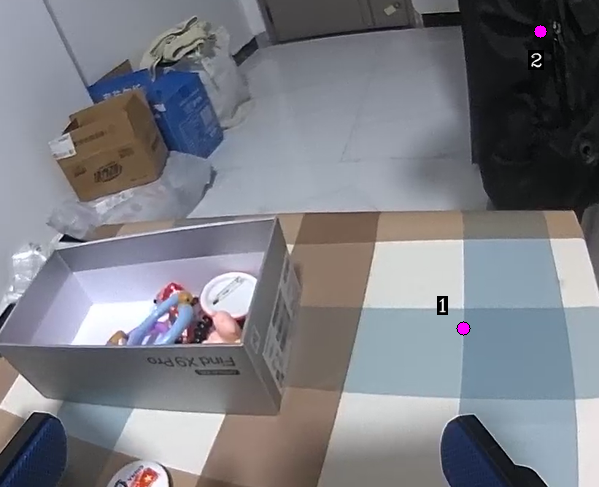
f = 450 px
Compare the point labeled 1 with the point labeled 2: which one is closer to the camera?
The point labeled 1.
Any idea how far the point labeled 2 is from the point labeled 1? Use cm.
28.2 cm.
